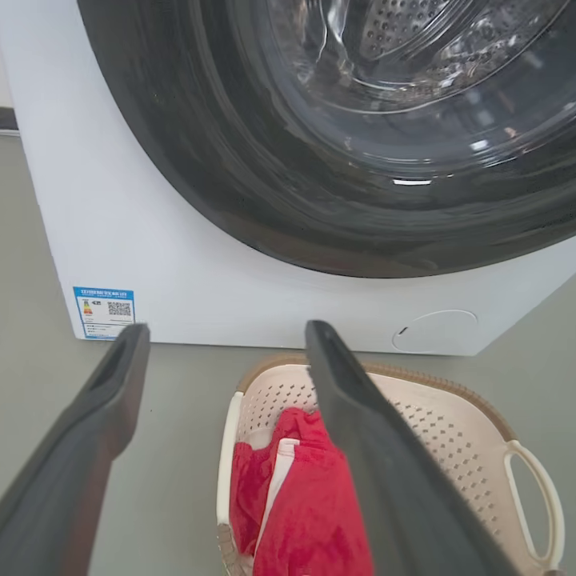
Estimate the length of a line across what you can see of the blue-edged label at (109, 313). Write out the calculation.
Actual span ≈ 7.6 cm
Edge pixels: (78, 313), (134, 313)
Span in the image = 134 − 78 = 56 px
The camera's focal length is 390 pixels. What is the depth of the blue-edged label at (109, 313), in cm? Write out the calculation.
Depth = focal length × actual span / span in the image = 390 × 7.6 / 56 = 52.9 cm
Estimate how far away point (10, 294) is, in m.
0.628
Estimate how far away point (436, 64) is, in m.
0.308
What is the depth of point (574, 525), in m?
0.540
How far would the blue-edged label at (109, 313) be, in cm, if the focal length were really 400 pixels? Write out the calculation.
Depth = focal length × actual span / span in the image = 400 × 7.6 / 56 = 54.3 cm
